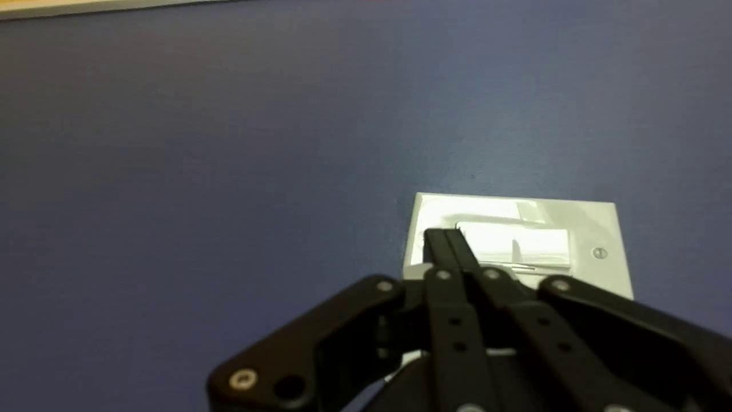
Q1. Is the point at (619, 129) farther from the camera than the point at (156, 131)? (Y/N)
A1. N

Q2. Is the point at (181, 369) farther from the camera than the point at (107, 86)? (Y/N)
A2. N

Q3. Is the point at (285, 272) farther from the camera than the point at (522, 129)? (Y/N)
A3. N

Q4. Please tell me the depth of the point at (223, 209) as seen from the camera. Use metres. Answer in a sentence.
A4. From the viewpoint of this photo, the point at (223, 209) is 0.30 meters away.

